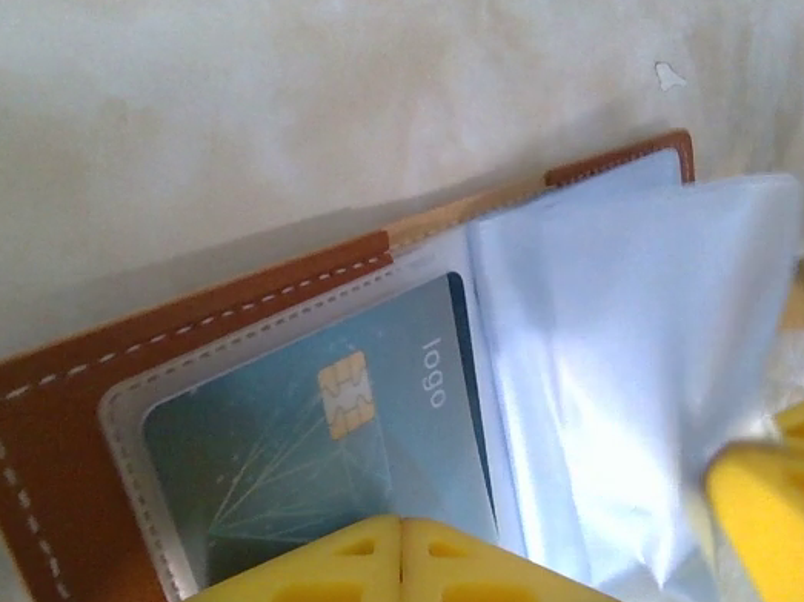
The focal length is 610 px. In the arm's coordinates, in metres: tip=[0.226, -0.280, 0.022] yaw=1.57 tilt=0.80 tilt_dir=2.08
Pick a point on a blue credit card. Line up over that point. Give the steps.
Blue credit card: at (329, 432)
Spot straight below the gripper: (359, 528)
Gap right in the picture ≈ -0.012 m
Gap up in the picture ≈ 0.021 m
Picture right, in the arm's axes = (cos(yaw), sin(yaw)) = (cos(1.57), sin(1.57)) = (0.001, 1.000)
Picture up, in the arm's axes = (-sin(yaw), cos(yaw)) = (-1.000, 0.001)
Move = gap right × picture right + gap up × picture up = -0.012 × (0.001, 1.000) + 0.021 × (-1.000, 0.001) = (-0.021, -0.012) m
Target = tip + move = (0.226, -0.280) + (-0.021, -0.012) = (0.205, -0.292) m
Length of the move = √((-0.021)² + (-0.012)²) = 0.024 m
Lined up already (within 0.02 m)? 0.024 ≥ 0.02, so no
